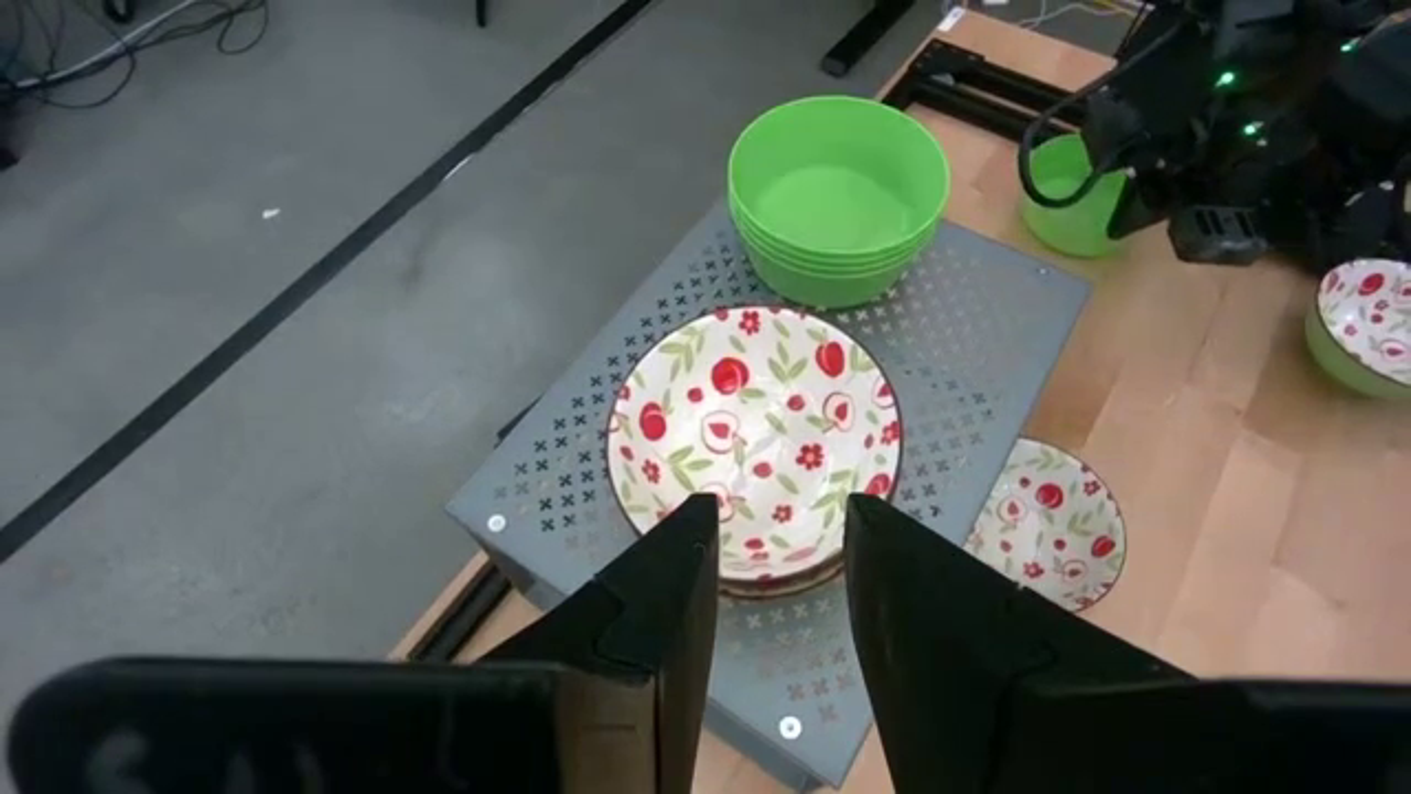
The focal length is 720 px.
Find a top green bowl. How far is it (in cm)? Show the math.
Position in the image: (841, 168)
Edge pixels: (728, 168), (948, 183)
Apparent size = √((948 − 728)² + (183 − 168)²) = 221 px
Physical size ≈ 12.4 cm
Depth = focal length × physical size / apparent size = 720 × 12.4 / 221 = 40.4 cm
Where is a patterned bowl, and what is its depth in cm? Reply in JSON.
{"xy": [1050, 530], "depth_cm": 50.0}
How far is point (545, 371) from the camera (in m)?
1.58
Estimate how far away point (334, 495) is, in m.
1.44
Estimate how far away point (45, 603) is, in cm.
133.2
